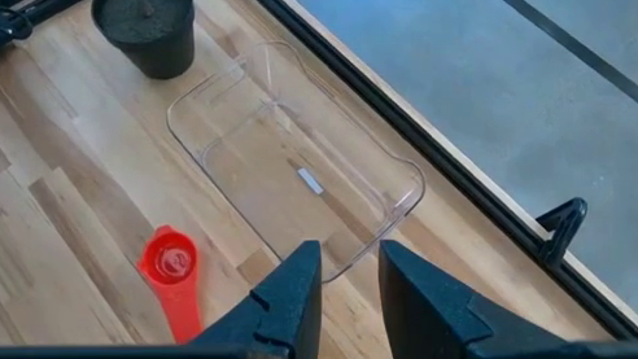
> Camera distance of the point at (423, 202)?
53.3 cm
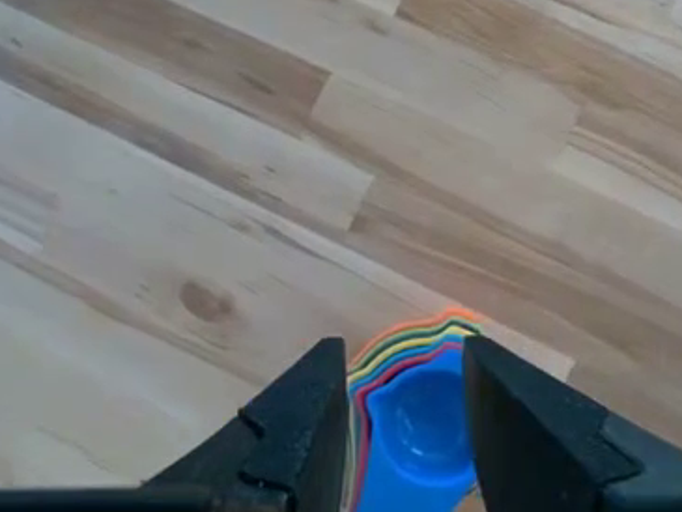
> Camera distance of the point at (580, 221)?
33.2 cm
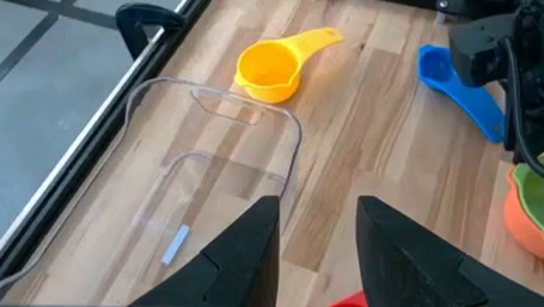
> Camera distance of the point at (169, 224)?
46.6 cm
